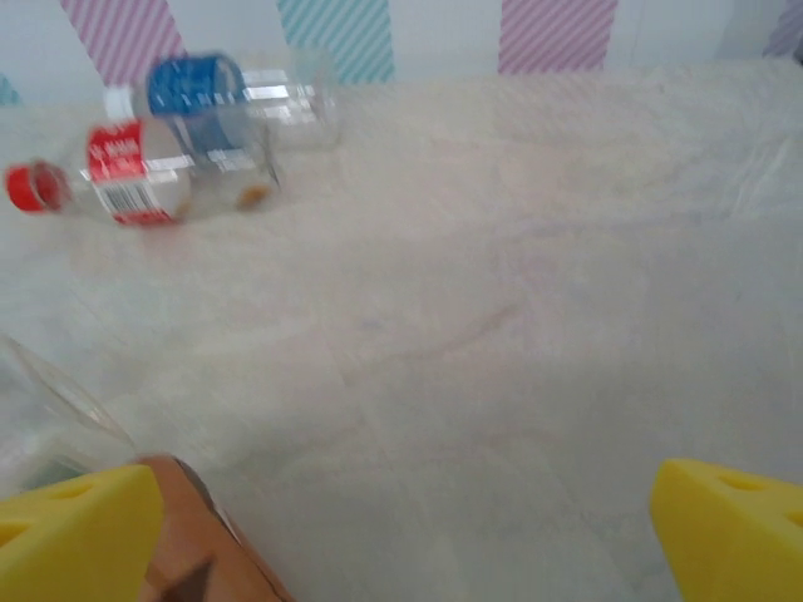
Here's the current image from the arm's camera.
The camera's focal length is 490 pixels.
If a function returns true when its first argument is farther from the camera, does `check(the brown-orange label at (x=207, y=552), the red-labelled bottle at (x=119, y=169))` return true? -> no
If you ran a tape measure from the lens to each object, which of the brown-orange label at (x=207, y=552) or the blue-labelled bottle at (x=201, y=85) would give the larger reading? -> the blue-labelled bottle
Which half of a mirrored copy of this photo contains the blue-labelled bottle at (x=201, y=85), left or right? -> right
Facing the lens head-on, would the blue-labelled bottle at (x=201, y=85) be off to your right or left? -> right
